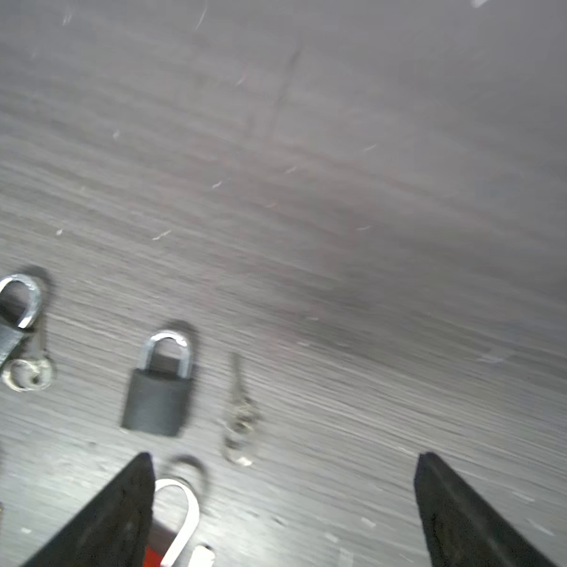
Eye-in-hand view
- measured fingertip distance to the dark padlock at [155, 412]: 10.5 cm
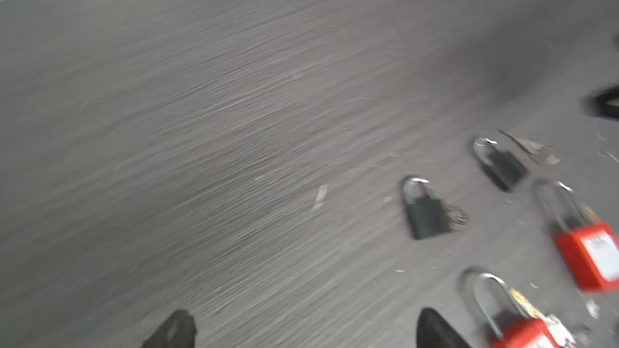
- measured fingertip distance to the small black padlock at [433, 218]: 21.3 cm
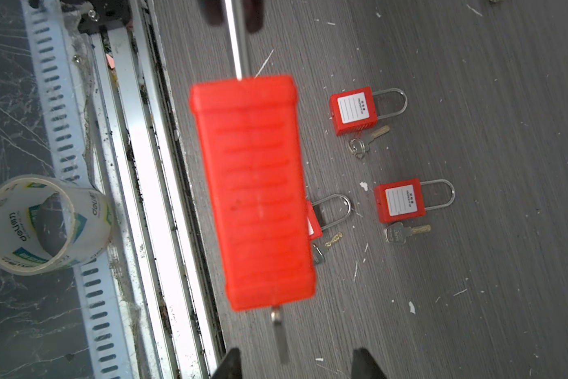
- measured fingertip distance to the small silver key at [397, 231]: 24.2 cm
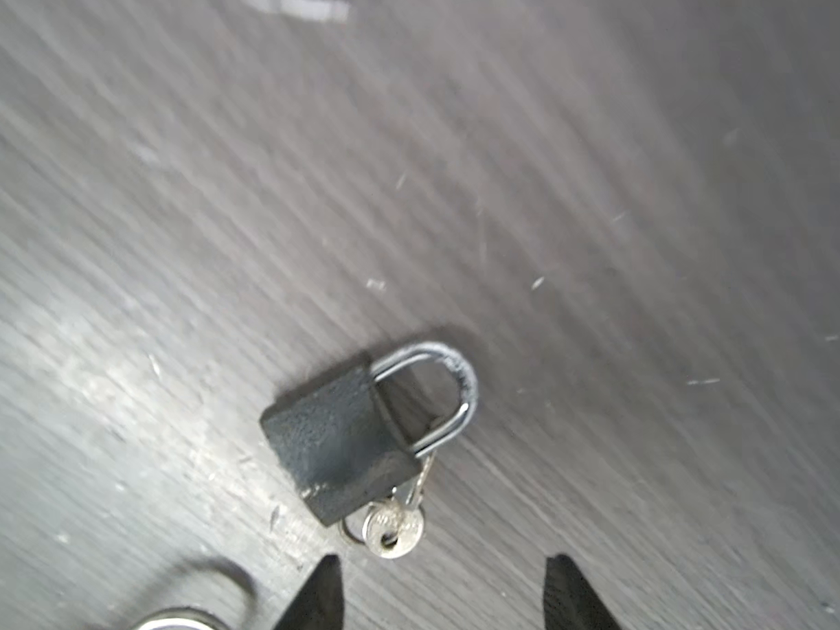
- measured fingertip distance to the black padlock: 3.7 cm
